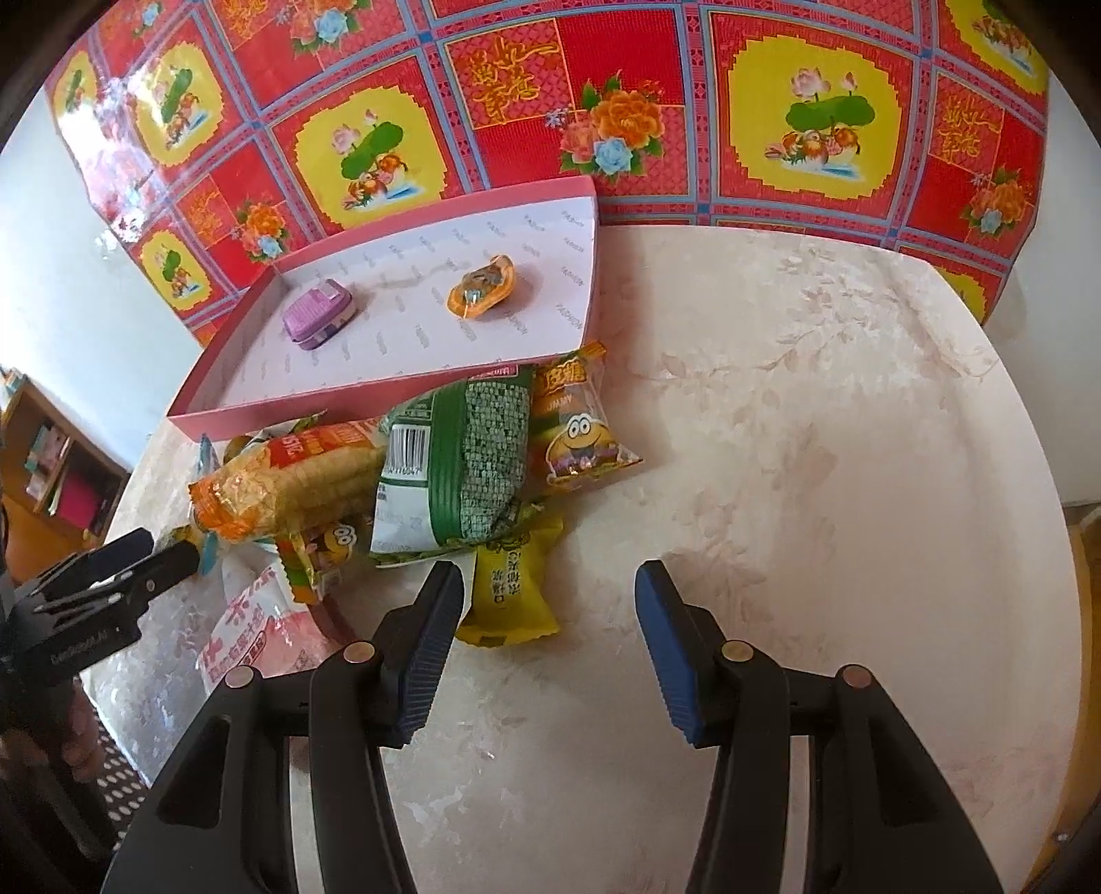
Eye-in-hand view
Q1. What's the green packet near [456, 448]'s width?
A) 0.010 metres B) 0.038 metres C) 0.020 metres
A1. B) 0.038 metres

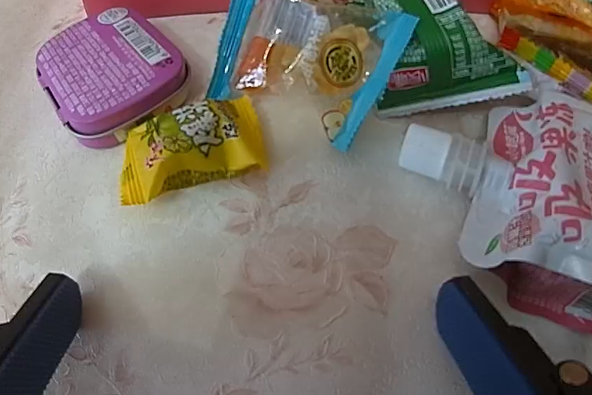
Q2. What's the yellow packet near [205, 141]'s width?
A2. 0.022 metres

